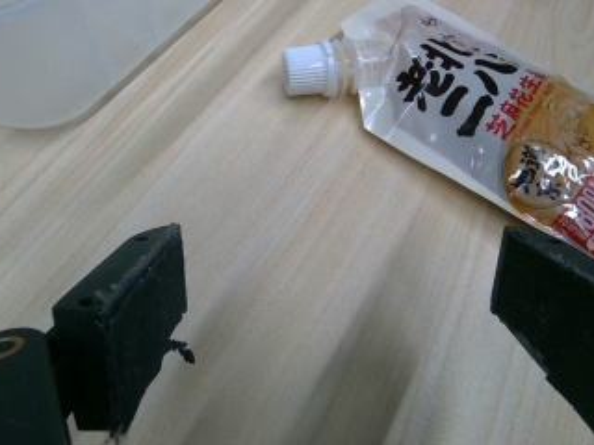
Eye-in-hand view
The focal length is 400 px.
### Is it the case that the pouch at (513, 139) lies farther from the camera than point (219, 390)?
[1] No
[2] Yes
2

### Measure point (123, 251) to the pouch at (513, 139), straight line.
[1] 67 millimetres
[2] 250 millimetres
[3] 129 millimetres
3

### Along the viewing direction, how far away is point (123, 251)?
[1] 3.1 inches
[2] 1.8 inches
1

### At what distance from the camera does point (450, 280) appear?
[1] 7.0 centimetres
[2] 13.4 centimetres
2

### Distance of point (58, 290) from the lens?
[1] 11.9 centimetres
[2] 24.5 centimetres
1

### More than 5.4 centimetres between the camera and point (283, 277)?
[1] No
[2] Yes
2

